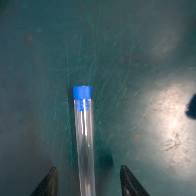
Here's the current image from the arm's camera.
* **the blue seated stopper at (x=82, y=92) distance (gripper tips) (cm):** 6
